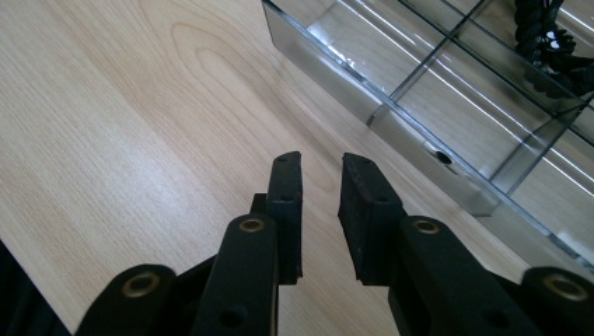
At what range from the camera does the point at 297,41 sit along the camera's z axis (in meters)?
0.132

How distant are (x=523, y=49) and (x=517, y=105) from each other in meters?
0.026

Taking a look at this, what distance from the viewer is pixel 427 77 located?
6.03 inches

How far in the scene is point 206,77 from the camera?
16.1 cm

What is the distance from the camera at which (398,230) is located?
7.4 centimetres

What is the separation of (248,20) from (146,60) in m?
0.060

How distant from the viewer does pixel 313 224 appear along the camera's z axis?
0.473 ft

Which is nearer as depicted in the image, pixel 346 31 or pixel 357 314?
pixel 357 314

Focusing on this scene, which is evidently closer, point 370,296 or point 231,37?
point 370,296

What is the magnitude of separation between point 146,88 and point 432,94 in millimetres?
148

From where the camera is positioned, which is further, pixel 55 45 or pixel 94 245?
pixel 55 45

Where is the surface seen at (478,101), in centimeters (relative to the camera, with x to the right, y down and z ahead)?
(9.0, -3.3, 15.0)

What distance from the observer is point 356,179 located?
0.287 ft

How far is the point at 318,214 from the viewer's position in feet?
0.475

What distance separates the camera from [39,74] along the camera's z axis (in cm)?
16.6

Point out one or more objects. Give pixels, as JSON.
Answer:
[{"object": "clear box", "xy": [447, 90]}]

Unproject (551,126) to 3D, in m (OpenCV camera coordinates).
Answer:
(0.122, -0.020, 0.145)

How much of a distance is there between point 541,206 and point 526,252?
24 mm
